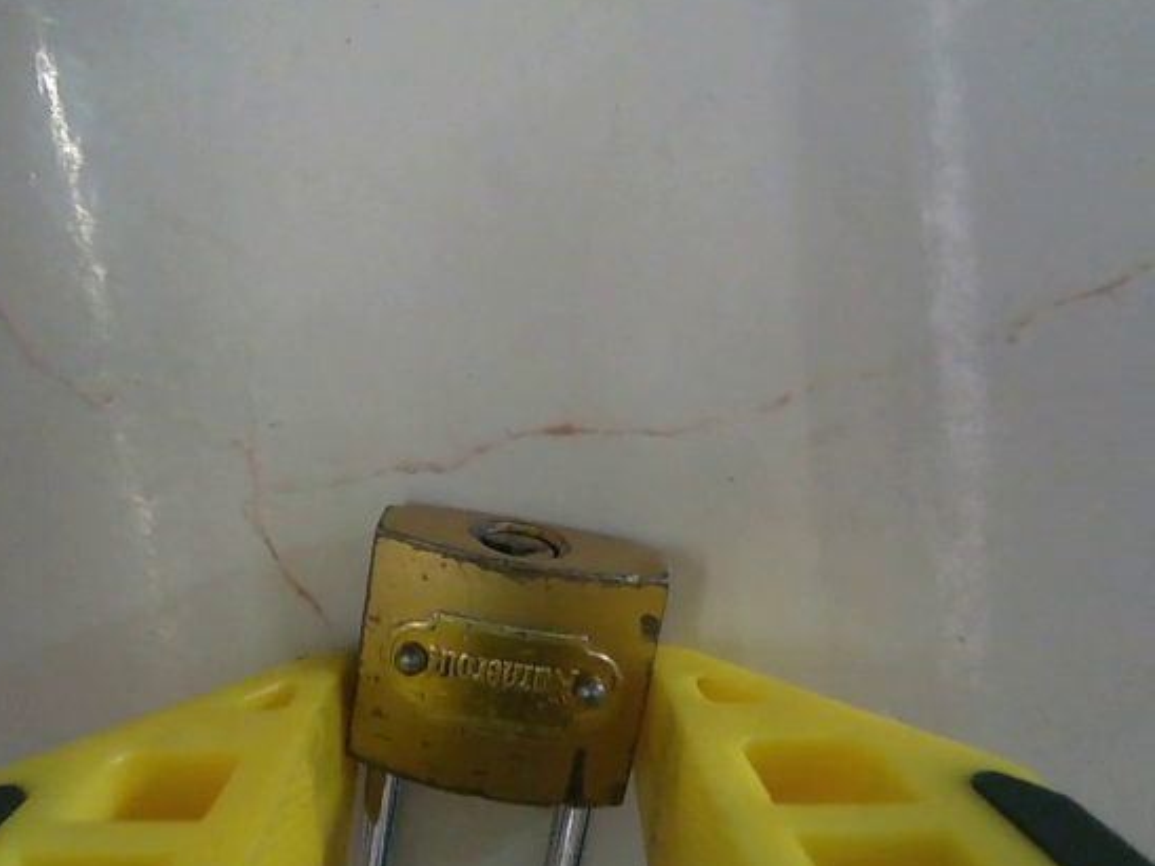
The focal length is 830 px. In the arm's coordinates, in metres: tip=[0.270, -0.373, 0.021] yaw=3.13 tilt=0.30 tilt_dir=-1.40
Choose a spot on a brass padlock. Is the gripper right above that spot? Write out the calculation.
Brass padlock: pixel (511, 656)
Going straight down, the gripper lands at: (495, 696)
Gap right in the picture ≈ 0.002 m
Gap up in the picture ≈ 0.012 m
Picture right, in the arm's axes = (cos(yaw), sin(yaw)) = (cos(3.13), sin(3.13)) = (-1.000, 0.012)
Picture up, in the arm's axes = (-sin(yaw), cos(yaw)) = (-0.012, -1.000)
Move = gap right * picture right + gap up * picture up = 0.002 * (-1.000, 0.012) + 0.012 * (-0.012, -1.000) = (-0.002, -0.012) m
Goal = tip + move = (0.270, -0.373) + (-0.002, -0.012) = (0.268, -0.385) m
Length of the move = sqrt((-0.002)^2 + (-0.012)^2) = 0.012 m
Lined up (within 0.02 m)? 0.012 < 0.02, so yes
